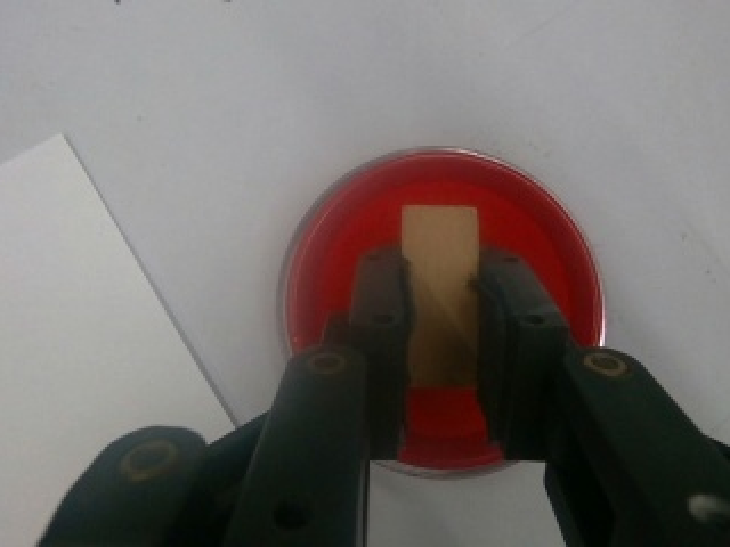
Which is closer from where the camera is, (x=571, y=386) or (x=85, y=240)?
(x=571, y=386)

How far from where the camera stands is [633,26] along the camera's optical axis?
0.479 ft

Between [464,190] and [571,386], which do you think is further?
[464,190]

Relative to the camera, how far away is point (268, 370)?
0.419 feet

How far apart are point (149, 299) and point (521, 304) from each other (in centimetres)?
9.5

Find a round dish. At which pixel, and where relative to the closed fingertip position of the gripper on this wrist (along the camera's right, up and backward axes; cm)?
[443, 181], offset (0.4, 3.2, -1.2)

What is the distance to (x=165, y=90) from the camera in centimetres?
14.0

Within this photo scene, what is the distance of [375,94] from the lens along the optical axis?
0.141 m

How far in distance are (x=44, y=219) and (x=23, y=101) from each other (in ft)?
0.113

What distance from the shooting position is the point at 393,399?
0.079m

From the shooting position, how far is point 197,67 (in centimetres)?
14.1

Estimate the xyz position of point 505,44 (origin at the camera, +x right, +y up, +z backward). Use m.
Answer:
(0.042, 0.068, -0.144)

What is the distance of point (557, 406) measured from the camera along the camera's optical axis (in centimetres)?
7.4

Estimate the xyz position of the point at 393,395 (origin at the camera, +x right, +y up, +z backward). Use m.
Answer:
(0.005, -0.019, -0.079)

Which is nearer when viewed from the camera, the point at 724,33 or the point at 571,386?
the point at 571,386

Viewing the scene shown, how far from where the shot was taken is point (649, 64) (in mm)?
144
